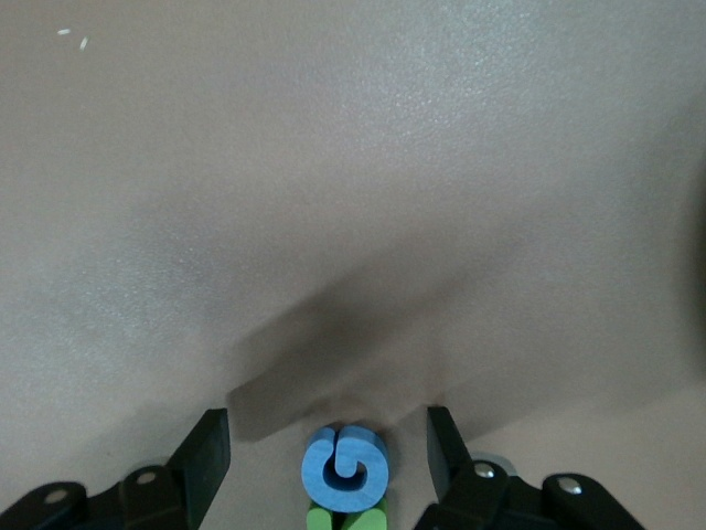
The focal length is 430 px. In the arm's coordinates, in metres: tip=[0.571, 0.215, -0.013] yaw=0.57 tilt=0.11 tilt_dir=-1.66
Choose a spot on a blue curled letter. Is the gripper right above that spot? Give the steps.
Blue curled letter: pixel (345, 464)
Where the gripper would land: (327, 422)
Offset right in the picture: about 0.008 m
Offset up in the picture: about -0.008 m
Picture right, in the arm's axes = (cos(yaw), sin(yaw)) = (cos(0.57), sin(0.57)) = (0.842, 0.540)
Picture up, in the arm's axes = (-sin(yaw), cos(yaw)) = (-0.540, 0.842)
Move = offset right * picture right + offset up * picture up = 0.008 * (0.842, 0.540) + (-0.008) * (-0.540, 0.842) = (0.011, -0.002) m
Target = tip + move = (0.571, 0.215) + (0.011, -0.002) = (0.582, 0.213) m
Length of the move = sqrt(0.011^2 + (-0.002)^2) = 0.011 m
Lined up (within 0.02 m)? 0.011 < 0.02, so yes
